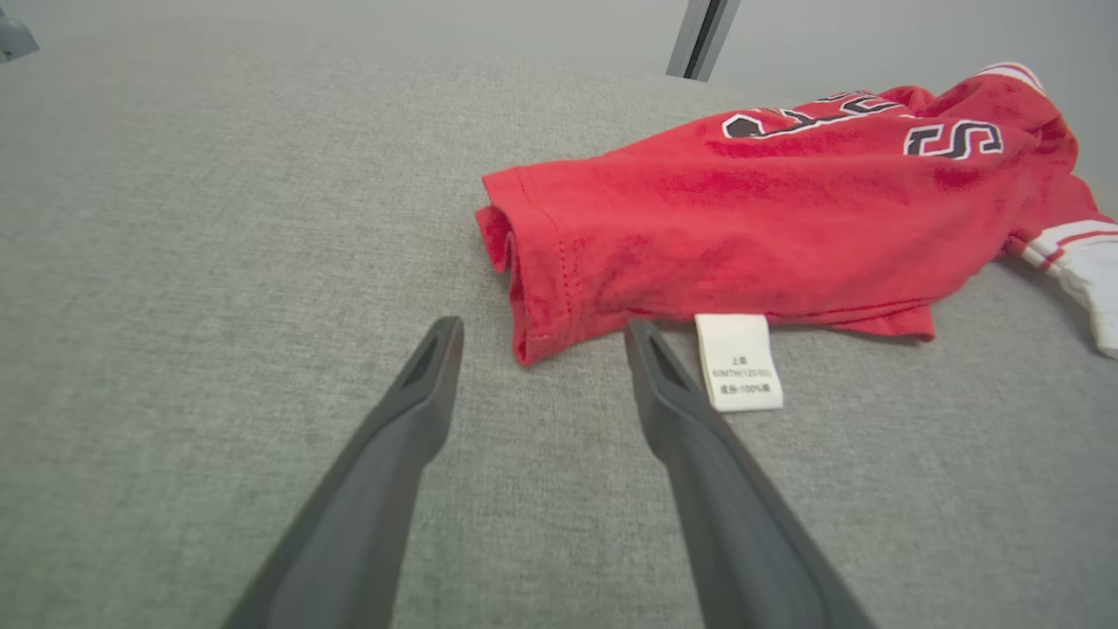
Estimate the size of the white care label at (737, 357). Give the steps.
Physical span ~ 3.2 cm
Edge pixels: (730, 314), (748, 412)
Span in pixels = sqrt((748 - 730)**2 + (412 - 314)**2) = 100 px
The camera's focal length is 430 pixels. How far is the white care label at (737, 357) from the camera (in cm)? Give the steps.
Distance from the camera = focal length * physical span / span in pixels = 430 * 3.2 / 100 = 13.8 cm
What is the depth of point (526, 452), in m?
0.118
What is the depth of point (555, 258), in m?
0.129
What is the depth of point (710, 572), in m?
0.062
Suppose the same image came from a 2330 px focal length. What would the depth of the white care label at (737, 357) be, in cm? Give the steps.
Distance from the camera = focal length * physical span / span in pixels = 2330 * 3.2 / 100 = 74.6 cm
